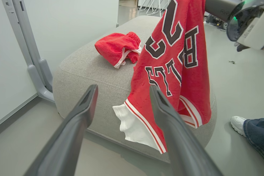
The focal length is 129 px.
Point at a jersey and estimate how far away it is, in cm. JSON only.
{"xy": [175, 70], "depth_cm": 21.6}
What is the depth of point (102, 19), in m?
1.083
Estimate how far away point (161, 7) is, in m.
3.357
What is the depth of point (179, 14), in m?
0.188
